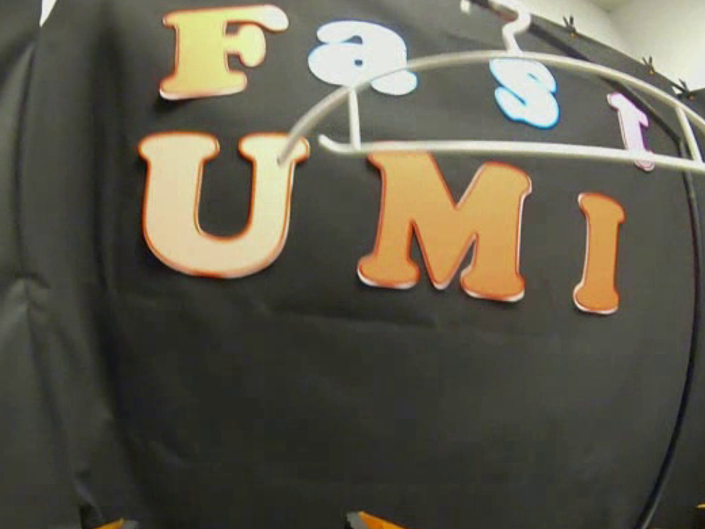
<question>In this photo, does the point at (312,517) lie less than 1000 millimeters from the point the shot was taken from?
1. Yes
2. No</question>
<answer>1.</answer>
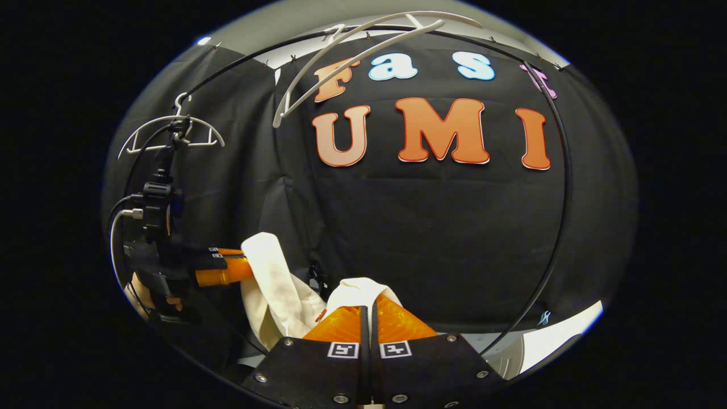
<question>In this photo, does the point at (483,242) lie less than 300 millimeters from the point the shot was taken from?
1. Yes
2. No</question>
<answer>2.</answer>
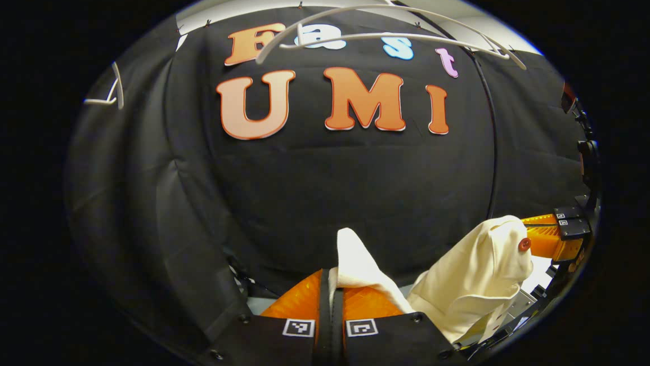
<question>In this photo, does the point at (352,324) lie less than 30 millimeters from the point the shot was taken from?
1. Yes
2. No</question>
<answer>2.</answer>
